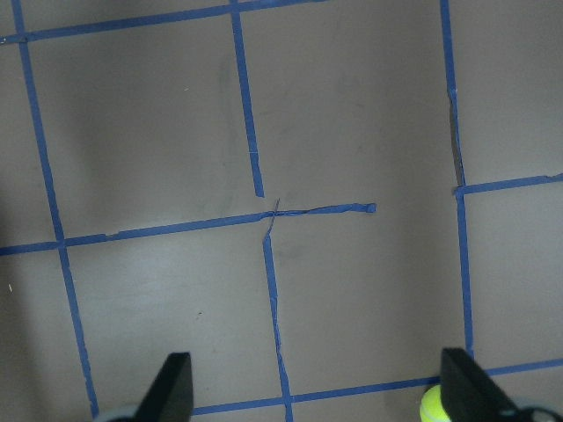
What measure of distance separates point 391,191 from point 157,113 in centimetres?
28.8

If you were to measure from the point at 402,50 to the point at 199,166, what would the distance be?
0.889 feet

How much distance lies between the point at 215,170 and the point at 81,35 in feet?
0.70

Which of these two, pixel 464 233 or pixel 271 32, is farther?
pixel 464 233

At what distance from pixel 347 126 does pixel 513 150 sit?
7.89 inches

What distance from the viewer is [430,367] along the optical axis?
1.687 feet

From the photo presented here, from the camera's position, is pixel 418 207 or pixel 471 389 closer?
pixel 471 389

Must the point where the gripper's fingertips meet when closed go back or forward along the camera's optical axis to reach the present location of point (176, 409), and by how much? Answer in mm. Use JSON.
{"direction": "back", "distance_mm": 36}

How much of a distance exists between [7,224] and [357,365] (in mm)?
458

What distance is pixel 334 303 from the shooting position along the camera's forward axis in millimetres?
502

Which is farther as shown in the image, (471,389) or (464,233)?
(464,233)

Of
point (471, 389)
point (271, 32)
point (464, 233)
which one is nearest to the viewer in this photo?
point (471, 389)

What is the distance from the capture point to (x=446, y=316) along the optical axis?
0.51m

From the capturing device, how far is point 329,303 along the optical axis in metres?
0.50

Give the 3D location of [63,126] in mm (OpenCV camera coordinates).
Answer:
(-254, -100, 473)

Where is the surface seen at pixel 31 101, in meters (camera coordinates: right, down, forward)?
(-0.290, -0.128, 0.469)

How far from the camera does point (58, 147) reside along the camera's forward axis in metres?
0.47

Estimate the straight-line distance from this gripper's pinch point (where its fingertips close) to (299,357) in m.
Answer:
0.37

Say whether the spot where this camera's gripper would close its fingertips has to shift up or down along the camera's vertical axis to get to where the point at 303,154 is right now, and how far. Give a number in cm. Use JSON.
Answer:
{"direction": "up", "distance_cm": 12.7}

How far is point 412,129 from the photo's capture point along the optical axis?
0.48 m

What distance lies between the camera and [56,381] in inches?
19.99

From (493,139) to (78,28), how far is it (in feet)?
1.63

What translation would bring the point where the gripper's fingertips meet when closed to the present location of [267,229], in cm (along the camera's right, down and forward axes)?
(-3.0, -3.7, 33.0)

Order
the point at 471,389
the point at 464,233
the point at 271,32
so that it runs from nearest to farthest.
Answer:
1. the point at 471,389
2. the point at 271,32
3. the point at 464,233

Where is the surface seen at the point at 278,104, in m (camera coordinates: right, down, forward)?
(-0.005, -0.126, 0.474)

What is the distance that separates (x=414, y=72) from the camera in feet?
1.55

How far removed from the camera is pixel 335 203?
1.602 feet
